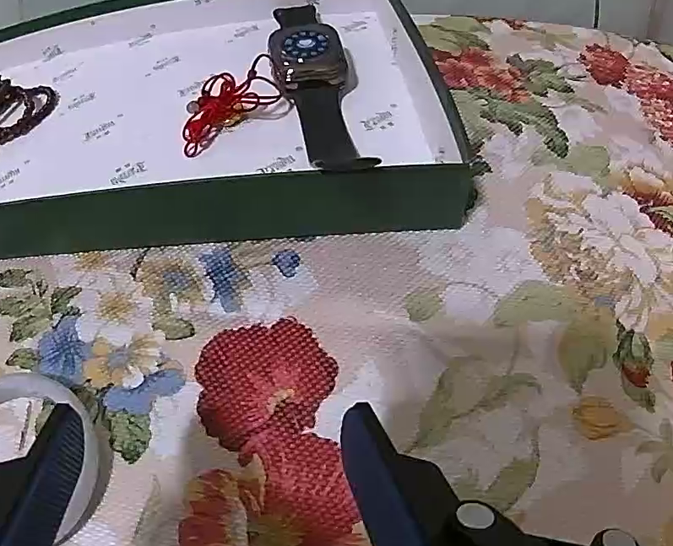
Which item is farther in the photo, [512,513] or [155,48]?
[155,48]

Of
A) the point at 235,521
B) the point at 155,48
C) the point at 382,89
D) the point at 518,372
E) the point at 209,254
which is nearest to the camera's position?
the point at 235,521

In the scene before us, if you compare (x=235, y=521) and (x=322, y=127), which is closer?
(x=235, y=521)

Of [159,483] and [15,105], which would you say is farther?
[15,105]

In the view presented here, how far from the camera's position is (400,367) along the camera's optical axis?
0.170m

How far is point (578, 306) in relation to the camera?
0.185 m

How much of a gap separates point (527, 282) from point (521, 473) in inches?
2.91

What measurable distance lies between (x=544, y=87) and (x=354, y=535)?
0.260 m

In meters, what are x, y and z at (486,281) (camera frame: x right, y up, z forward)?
(0.058, -0.003, 0.193)

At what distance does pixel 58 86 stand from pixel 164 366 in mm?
229

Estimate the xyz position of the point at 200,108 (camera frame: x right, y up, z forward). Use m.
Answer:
(-0.064, 0.082, 0.240)

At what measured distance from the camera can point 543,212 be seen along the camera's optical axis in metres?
0.216

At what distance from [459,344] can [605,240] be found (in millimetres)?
91

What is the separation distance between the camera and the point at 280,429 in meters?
0.157

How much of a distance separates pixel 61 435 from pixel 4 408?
0.296 ft

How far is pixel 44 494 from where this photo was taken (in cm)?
7.8

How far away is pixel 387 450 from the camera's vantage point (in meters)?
0.099

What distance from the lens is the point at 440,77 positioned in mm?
216

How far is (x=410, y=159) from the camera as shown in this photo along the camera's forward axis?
23.2 cm

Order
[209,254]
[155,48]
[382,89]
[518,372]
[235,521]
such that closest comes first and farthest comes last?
[235,521], [518,372], [209,254], [382,89], [155,48]

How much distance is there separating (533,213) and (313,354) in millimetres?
116

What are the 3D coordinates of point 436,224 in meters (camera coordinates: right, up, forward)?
(0.040, 0.019, 0.204)

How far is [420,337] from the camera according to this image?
0.582 ft
